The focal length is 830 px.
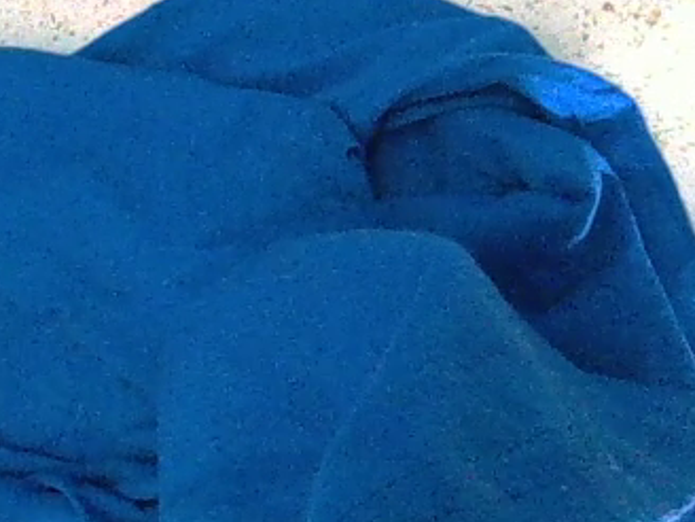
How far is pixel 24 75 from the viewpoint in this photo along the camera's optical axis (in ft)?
1.108

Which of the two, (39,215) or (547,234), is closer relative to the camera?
(547,234)

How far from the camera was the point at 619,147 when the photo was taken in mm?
250

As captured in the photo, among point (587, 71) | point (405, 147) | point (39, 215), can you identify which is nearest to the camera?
point (587, 71)

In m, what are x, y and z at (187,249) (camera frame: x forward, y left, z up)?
(0.307, 0.059, 0.004)

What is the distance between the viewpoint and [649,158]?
0.810 feet

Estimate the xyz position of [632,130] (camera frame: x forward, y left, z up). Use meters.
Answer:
(0.249, -0.084, 0.038)

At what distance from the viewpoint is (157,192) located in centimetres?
31.2

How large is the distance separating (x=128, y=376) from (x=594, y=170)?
7.28 inches

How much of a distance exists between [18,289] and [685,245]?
251 mm

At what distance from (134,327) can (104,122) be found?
0.262 feet

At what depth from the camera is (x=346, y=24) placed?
0.286 metres

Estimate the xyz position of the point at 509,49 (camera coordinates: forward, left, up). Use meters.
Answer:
(0.258, -0.049, 0.064)

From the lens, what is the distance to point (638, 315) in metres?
0.240

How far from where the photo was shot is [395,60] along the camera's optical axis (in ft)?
0.901

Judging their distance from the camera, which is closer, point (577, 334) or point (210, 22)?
point (577, 334)

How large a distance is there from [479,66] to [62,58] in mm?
171

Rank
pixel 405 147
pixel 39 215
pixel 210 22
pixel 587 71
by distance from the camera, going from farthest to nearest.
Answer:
1. pixel 39 215
2. pixel 210 22
3. pixel 405 147
4. pixel 587 71

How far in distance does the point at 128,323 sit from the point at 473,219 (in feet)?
0.460

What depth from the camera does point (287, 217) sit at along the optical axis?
0.953ft

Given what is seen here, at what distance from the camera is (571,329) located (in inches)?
9.75

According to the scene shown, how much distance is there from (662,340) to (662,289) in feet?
0.048

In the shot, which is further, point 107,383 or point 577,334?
point 107,383
